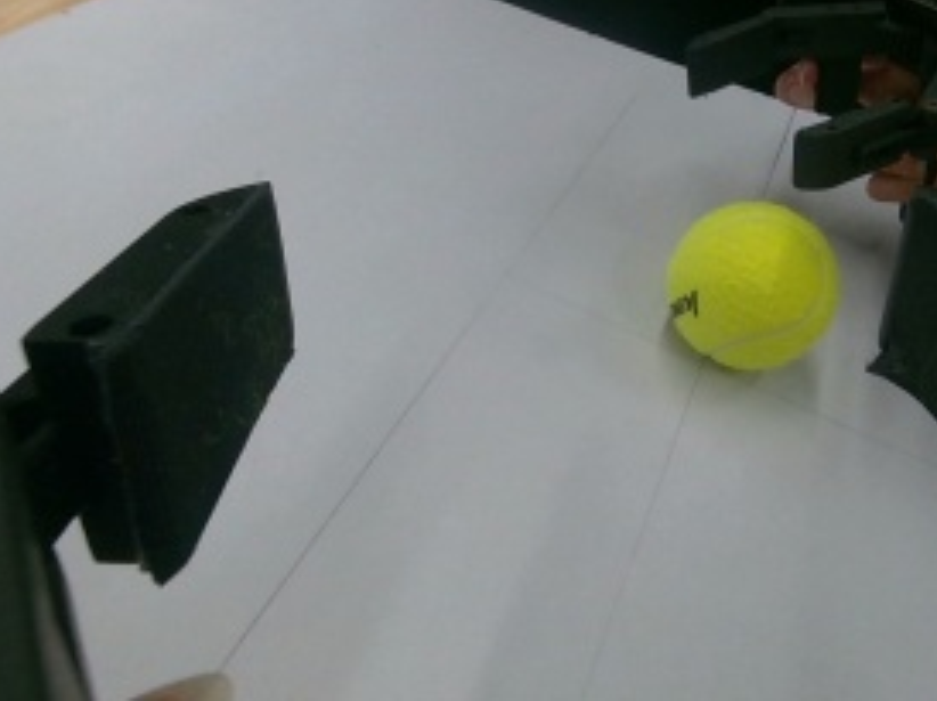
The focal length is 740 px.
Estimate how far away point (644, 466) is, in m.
0.266
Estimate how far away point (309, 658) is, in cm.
19.7
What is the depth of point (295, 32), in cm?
44.3
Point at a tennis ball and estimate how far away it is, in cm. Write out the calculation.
Position in the image: (754, 265)
Endpoints: (668, 285), (836, 285)
Size in the image = 836 - 668 = 168 px
Real size ≈ 6.1 cm
Distance = focal length × real size / size in the image = 740 × 6.1 / 168 = 26.9 cm
